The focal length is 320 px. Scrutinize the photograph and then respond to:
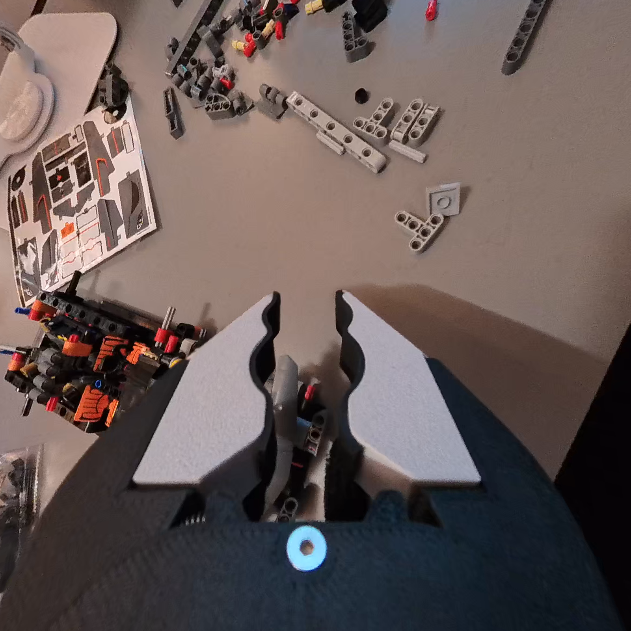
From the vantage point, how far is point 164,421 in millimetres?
73

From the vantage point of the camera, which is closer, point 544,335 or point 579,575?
point 579,575

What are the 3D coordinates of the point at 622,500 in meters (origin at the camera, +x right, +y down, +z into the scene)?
(0.128, 0.078, 0.133)

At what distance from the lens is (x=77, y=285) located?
0.243m

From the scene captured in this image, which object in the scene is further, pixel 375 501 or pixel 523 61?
pixel 523 61

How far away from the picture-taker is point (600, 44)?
16.9 centimetres

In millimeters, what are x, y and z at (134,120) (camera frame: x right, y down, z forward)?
(-155, -166, 275)

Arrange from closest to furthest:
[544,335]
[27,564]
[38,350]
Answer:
[27,564] → [544,335] → [38,350]

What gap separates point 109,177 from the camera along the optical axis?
271 millimetres

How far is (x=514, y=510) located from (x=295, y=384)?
0.363 ft

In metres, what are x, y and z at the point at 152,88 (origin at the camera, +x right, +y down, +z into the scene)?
(-0.139, -0.192, 0.275)

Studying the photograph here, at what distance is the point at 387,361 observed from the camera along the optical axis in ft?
0.304

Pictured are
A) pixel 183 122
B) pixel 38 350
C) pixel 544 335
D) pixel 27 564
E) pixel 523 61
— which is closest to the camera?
pixel 27 564

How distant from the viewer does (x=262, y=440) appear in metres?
0.069

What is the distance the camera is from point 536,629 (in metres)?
0.040

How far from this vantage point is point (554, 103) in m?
0.171

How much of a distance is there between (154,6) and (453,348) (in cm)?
38.6

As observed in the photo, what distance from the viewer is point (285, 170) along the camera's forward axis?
0.713 feet

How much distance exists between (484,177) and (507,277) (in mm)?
56

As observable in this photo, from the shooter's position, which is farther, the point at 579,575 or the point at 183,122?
the point at 183,122

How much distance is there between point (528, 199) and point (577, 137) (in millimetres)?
37

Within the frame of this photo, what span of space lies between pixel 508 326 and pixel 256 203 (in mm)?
170

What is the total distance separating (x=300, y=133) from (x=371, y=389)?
0.648ft
